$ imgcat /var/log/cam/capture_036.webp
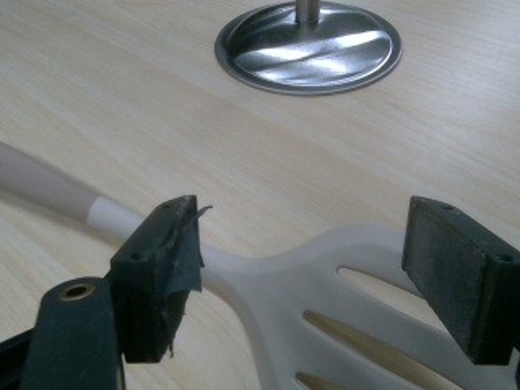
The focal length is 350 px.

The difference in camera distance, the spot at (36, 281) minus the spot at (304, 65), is -85mm.
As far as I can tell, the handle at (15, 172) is 202mm from the camera.
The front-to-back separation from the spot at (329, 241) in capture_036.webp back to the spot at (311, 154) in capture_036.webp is 35mm.
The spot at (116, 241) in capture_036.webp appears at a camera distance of 180mm.
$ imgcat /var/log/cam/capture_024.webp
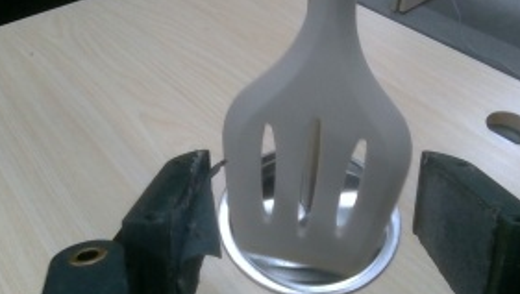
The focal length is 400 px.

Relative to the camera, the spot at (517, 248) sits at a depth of 67mm.
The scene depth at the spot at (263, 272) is 294mm.
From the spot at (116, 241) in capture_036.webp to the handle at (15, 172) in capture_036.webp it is 78mm.
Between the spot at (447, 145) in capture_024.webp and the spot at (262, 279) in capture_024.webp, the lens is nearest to the spot at (262, 279) in capture_024.webp.
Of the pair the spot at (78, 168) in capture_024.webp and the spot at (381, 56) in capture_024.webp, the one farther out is the spot at (381, 56) in capture_024.webp.
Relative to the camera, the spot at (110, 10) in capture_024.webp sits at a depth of 572mm.
